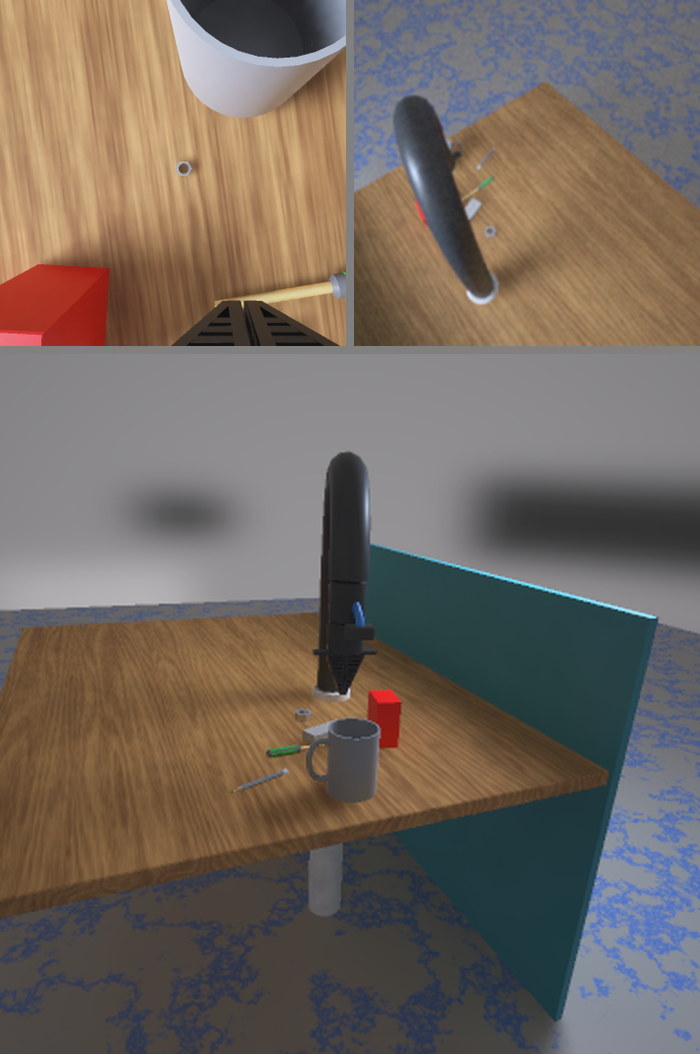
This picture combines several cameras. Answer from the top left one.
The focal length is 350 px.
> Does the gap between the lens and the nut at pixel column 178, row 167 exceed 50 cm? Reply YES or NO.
NO
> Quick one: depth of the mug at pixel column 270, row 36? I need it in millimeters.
The distance from the camera to the mug at pixel column 270, row 36 is 230 mm.
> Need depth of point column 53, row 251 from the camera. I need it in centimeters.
In camera coordinates, point column 53, row 251 has a depth of 24.7 cm.
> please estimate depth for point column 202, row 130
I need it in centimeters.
The camera sees point column 202, row 130 at a depth of 23.8 cm.
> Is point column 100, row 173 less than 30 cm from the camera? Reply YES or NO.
YES
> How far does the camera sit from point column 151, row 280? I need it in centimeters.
The camera sees point column 151, row 280 at a depth of 24.1 cm.
